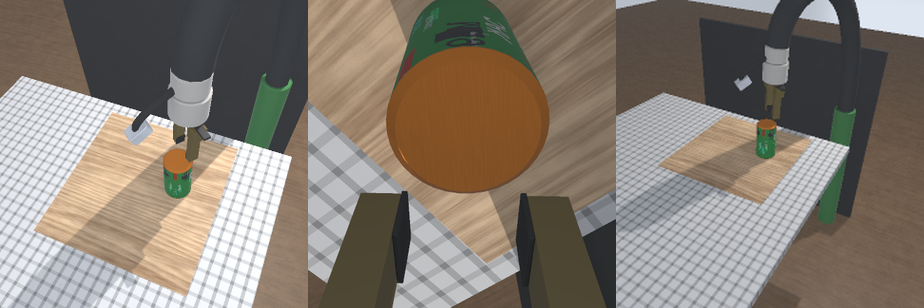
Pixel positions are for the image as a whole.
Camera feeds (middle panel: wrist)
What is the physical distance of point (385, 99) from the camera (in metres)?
0.284

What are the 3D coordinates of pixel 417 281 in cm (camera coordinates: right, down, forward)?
(-4.1, 11.9, 38.0)

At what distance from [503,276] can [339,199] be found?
167 mm

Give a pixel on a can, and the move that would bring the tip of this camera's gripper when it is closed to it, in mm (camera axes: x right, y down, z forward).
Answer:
[466,100], offset (1, -42, 12)

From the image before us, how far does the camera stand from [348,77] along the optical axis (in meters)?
0.275

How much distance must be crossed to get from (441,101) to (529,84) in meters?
0.034

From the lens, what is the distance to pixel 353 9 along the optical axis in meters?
0.252

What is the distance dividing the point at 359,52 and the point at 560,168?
0.172 metres

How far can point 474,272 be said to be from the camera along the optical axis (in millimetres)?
375

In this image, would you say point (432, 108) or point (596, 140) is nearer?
point (432, 108)

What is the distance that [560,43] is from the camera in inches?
10.52

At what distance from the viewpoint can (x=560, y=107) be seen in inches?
11.44

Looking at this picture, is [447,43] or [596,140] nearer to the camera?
[447,43]

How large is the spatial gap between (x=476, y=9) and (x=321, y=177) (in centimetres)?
18.6

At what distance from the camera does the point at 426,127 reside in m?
0.159

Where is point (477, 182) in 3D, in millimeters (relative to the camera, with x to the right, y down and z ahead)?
(7, 12, 174)

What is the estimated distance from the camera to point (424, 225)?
34.5 centimetres
